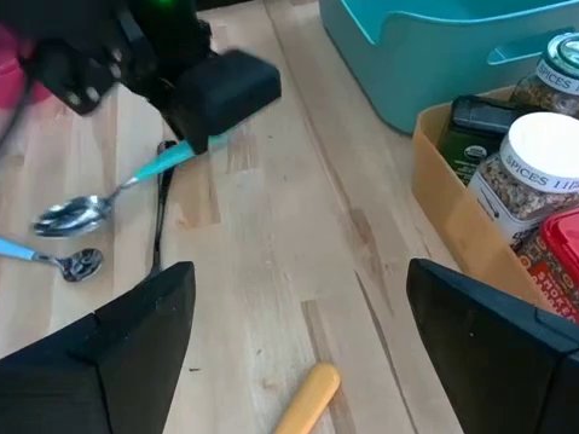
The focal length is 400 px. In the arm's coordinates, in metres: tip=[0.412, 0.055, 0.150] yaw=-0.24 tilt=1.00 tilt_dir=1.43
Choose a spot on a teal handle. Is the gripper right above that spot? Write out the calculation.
Teal handle: at (166, 160)
Going straight down, the gripper lands at: (329, 397)
Error right in the image ≈ -0.120 m
Error up in the image ≈ 0.179 m
Image right, in the arm's axes = (cos(yaw), sin(yaw)) = (cos(-0.24), sin(-0.24)) = (0.971, -0.238)
Image up, in the arm's axes = (-sin(yaw), cos(yaw)) = (0.238, 0.971)
Move = error right × image right + error up × image up = -0.120 × (0.971, -0.238) + 0.179 × (0.238, 0.971) = (-0.074, 0.202) m
Goal = tip + move = (0.412, 0.055) + (-0.074, 0.202) = (0.338, 0.257) m
Distance to move = √((-0.074)² + 0.202²) = 0.215 m
Lined up (within 0.02 m)? 0.215 ≥ 0.02, so no
